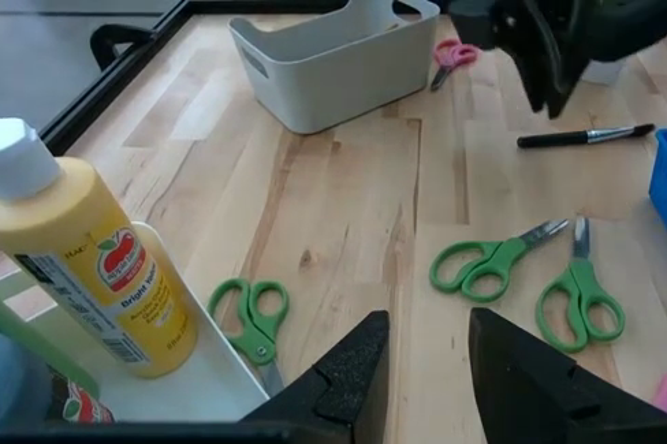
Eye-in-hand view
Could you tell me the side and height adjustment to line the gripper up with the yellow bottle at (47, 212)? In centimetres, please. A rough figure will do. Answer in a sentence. The horizontal and vertical correction to target the yellow bottle is 15 cm to the left and 1 cm up.
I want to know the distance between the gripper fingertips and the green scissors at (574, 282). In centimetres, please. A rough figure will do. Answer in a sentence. The green scissors at (574, 282) lie roughly 24 cm from the fingertips.
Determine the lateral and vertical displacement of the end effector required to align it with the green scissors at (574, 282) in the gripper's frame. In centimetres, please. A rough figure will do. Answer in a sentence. The alignment correction needed for the green scissors at (574, 282) in the end effector's frame is 12 cm to the right and 7 cm down.
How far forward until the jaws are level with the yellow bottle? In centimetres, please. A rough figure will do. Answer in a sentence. Along the tool axis, the yellow bottle sits beyond the tool tip by 8 cm.
